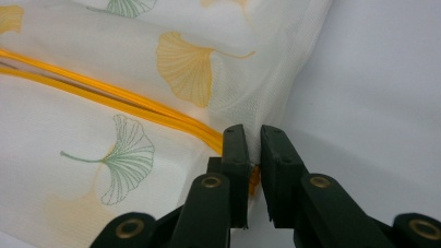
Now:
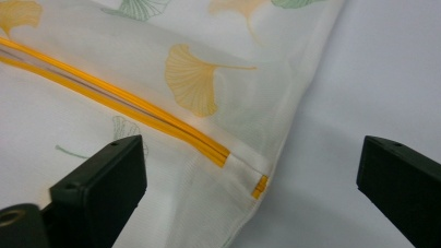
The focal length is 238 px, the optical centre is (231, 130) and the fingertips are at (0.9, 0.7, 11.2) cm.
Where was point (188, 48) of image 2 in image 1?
[179, 35]
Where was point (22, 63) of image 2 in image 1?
[16, 71]
